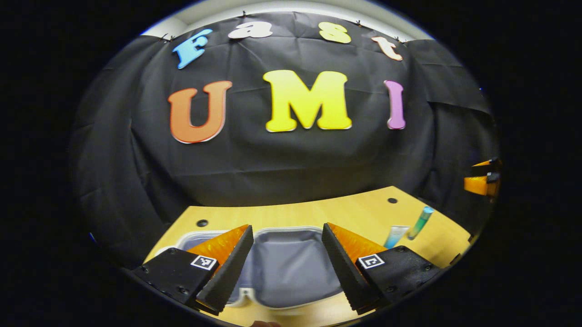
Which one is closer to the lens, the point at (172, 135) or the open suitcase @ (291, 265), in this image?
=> open suitcase @ (291, 265)
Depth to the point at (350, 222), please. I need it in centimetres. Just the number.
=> 44.1
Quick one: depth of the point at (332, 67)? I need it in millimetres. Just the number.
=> 484
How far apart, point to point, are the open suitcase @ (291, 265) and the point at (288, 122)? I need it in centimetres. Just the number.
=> 52.2
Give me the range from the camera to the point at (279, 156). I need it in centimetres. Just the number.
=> 54.5
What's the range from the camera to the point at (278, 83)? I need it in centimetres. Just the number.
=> 48.1
